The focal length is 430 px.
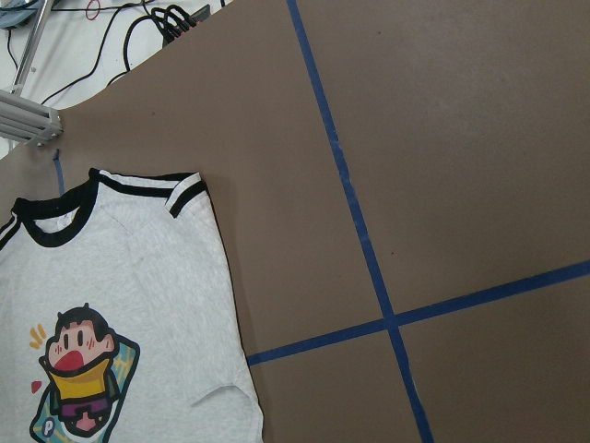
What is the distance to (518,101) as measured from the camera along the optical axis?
0.355 metres

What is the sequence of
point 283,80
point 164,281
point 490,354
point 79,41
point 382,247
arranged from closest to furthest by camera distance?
point 490,354, point 382,247, point 283,80, point 164,281, point 79,41

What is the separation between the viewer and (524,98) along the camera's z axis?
1.160 feet

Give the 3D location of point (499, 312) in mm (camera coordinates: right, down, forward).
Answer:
(162, 74, 340)

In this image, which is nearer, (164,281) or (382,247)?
(382,247)

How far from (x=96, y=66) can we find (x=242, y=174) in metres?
0.486

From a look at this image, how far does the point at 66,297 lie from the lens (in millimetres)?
566

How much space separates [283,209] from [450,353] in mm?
205

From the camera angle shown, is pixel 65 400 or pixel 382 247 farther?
pixel 65 400

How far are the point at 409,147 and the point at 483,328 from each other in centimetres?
16.7

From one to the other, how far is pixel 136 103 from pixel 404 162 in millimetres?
364

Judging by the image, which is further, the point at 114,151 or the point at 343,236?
the point at 114,151

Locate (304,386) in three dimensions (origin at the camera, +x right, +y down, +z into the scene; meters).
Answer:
(0.008, 0.157, 0.404)

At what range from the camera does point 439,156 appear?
0.377 m

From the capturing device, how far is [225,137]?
0.487 m

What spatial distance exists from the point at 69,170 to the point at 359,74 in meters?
0.427

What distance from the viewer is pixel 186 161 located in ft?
1.669

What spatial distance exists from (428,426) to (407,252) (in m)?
0.145

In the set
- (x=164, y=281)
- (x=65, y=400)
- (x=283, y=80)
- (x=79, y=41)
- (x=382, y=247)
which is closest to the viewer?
(x=382, y=247)

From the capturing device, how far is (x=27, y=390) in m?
0.576

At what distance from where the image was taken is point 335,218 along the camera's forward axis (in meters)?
0.414

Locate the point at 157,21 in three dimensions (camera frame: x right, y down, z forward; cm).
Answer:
(-18.9, -27.1, 58.1)

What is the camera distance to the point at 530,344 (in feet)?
1.076
